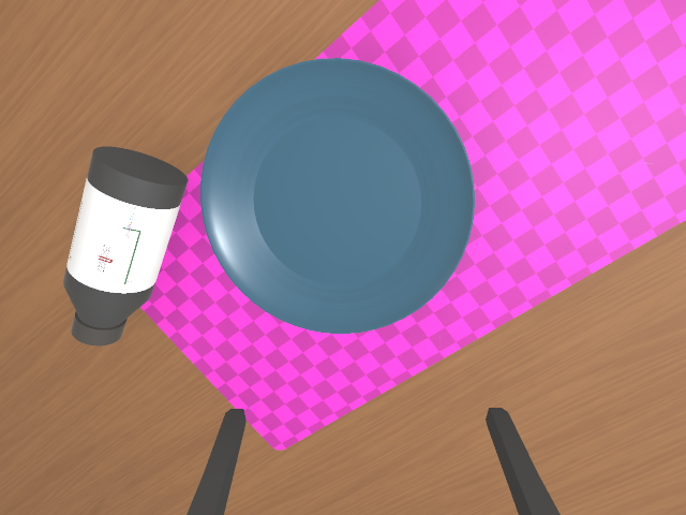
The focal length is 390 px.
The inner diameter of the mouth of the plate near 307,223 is 16 cm.
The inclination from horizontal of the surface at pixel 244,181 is 21 deg.
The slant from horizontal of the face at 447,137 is 31 deg.
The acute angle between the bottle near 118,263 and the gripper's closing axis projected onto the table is 65 deg.
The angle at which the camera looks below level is 71 deg.
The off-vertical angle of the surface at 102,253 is 80 deg.
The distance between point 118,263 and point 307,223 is 11 cm.
